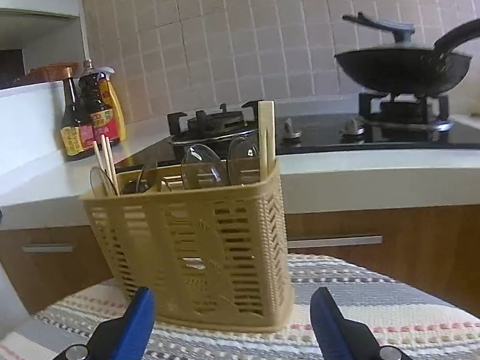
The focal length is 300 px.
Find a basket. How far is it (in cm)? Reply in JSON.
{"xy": [210, 250], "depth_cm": 24.2}
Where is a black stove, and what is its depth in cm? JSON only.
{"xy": [387, 122], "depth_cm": 51.5}
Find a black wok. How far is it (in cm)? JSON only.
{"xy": [401, 68], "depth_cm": 43.1}
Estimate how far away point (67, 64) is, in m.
0.788
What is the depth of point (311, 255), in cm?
38.5
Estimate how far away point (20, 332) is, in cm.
31.2
